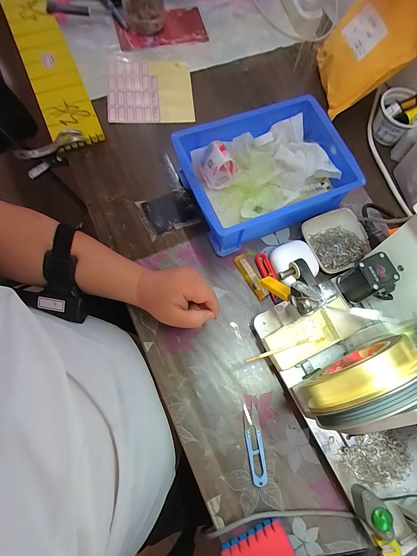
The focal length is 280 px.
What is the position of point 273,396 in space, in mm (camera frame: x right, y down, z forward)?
(95, 175, 372)

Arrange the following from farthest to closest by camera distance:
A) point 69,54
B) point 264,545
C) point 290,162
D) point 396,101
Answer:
1. point 69,54
2. point 396,101
3. point 290,162
4. point 264,545

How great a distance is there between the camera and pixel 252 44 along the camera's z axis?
671 millimetres

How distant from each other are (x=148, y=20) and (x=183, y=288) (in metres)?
0.60

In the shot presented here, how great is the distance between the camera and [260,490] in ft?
1.05

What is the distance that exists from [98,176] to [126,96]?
0.19 metres

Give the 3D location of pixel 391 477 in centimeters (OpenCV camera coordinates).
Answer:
(23.7, 26.1, 30.6)

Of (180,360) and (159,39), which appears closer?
(180,360)

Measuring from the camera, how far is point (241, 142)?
1.687 ft

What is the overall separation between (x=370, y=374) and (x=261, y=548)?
26.2 centimetres

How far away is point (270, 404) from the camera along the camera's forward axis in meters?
0.36

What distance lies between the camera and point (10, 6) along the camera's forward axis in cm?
67.6

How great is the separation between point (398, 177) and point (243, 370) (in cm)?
45.0

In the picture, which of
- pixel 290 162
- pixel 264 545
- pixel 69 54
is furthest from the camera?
pixel 69 54

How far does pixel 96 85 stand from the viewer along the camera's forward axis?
2.131 ft

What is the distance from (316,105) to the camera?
480 mm

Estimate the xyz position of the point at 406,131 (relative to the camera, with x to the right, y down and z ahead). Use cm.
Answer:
(34.4, -24.2, 51.2)

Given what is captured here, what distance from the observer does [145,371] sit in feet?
1.27

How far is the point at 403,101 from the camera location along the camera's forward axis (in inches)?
20.78

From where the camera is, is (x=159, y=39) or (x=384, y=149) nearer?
(x=384, y=149)

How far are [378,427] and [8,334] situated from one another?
1.061 ft

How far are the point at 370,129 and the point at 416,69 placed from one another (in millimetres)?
120

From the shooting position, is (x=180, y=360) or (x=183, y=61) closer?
(x=180, y=360)
